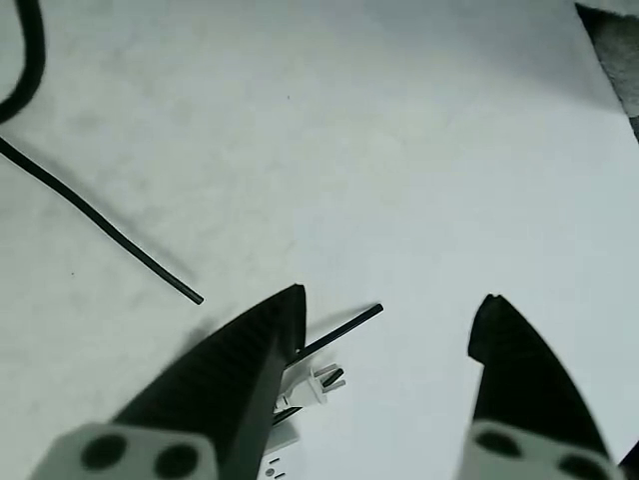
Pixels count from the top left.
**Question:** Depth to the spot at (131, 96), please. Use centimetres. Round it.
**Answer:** 24 cm

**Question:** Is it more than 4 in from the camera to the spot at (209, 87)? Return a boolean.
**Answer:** true

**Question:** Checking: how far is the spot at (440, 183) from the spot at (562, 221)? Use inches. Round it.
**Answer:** 5 in

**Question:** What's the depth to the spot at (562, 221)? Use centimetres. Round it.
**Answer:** 38 cm

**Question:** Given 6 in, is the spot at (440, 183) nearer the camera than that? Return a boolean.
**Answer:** false

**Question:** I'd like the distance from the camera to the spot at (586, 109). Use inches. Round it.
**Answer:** 15 in

